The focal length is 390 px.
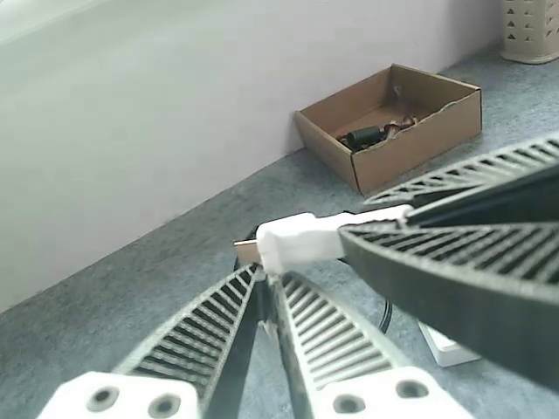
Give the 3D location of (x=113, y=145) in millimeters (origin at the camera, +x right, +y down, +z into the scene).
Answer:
(-178, -69, 428)

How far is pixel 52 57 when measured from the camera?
37.3cm

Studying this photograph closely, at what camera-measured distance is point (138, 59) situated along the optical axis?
0.403 meters

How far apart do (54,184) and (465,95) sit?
44.1cm

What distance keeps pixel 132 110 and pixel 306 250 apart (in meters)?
0.372

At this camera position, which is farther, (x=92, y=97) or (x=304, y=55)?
(x=304, y=55)

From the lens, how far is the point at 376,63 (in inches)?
20.30

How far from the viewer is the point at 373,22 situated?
1.606 feet

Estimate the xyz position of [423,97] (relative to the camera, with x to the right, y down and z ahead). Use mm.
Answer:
(174, -135, 478)

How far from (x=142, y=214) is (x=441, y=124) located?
344 millimetres

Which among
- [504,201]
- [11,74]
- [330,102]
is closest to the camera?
[504,201]

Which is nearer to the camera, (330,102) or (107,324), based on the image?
(107,324)

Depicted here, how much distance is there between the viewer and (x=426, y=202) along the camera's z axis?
96 millimetres

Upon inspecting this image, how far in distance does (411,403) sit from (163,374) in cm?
4.6

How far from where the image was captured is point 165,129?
1.452 ft

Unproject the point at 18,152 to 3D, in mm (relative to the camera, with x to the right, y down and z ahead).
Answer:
(-259, -57, 394)

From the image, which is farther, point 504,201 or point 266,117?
point 266,117

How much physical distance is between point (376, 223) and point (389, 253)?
0.019 metres

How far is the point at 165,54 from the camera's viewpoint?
0.411 meters

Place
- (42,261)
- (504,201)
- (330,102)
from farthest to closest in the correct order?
1. (330,102)
2. (42,261)
3. (504,201)

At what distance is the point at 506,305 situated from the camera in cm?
5.6

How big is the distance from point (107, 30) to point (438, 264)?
41.0 centimetres

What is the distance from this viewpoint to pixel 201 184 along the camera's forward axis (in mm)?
487
